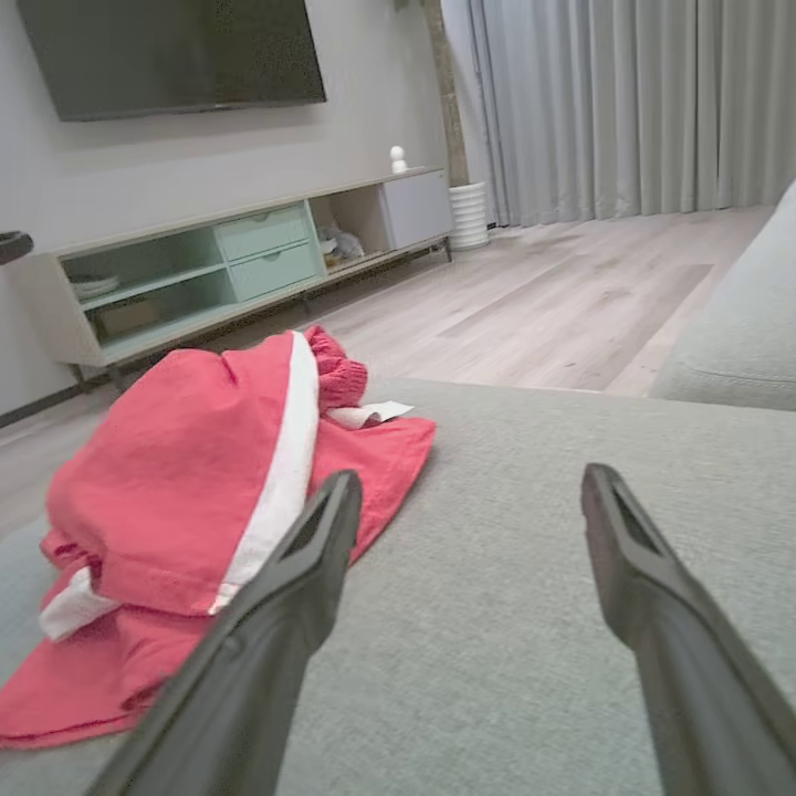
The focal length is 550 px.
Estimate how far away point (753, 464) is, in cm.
28.2
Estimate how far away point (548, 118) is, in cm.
342.1
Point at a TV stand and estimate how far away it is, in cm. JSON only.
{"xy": [210, 269], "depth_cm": 197.5}
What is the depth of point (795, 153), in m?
2.858
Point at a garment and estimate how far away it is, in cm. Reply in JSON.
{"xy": [176, 499], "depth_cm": 27.5}
